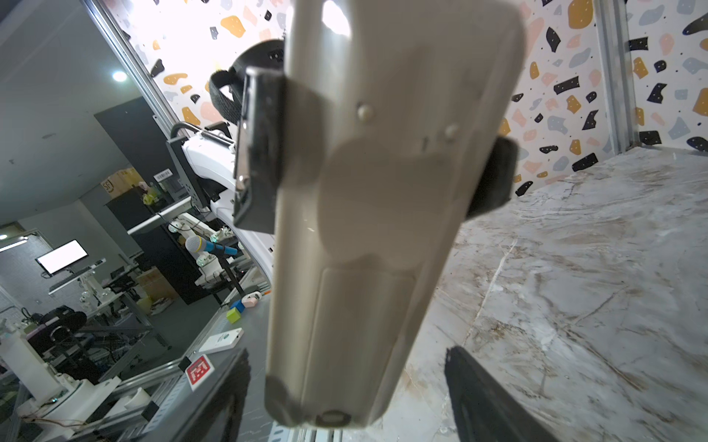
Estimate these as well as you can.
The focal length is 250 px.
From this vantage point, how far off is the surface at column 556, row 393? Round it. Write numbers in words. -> Twenty-seven centimetres
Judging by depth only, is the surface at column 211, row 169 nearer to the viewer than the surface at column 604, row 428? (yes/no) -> No
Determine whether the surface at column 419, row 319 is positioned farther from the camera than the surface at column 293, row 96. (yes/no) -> Yes
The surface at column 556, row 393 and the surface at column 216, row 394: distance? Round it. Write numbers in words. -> Thirty-five centimetres
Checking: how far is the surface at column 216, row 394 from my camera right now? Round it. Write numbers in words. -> Seven centimetres
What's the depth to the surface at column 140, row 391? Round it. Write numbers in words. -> Sixty-five centimetres
